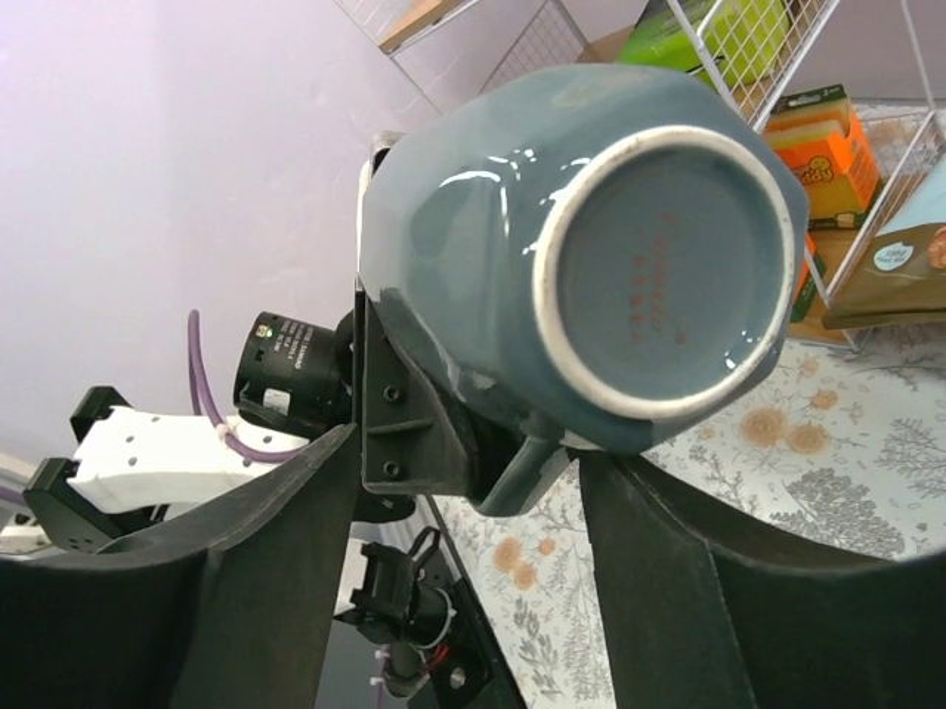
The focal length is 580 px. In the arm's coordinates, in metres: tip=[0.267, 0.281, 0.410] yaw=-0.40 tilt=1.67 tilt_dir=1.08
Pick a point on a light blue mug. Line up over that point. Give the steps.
Light blue mug: pixel (580, 254)
Where the gripper would land: (502, 460)
Error right in the image ≈ 0.059 m
Error up in the image ≈ -0.023 m (measured parallel to the ground, though from here the point appears above the landing spot)
Image right, in the arm's axes = (cos(yaw), sin(yaw)) = (cos(-0.40), sin(-0.40)) = (0.921, -0.389)
Image up, in the arm's axes = (-sin(yaw), cos(yaw)) = (0.389, 0.921)
Move = error right × image right + error up × image up = 0.059 × (0.921, -0.389) + (-0.023) × (0.389, 0.921) = (0.045, -0.044) m
Target = tip + move = (0.267, 0.281) + (0.045, -0.044) = (0.312, 0.237) m
Length of the move = √(0.045² + (-0.044)²) = 0.063 m
Already lined up (within 0.02 m)? 0.063 ≥ 0.02, so no
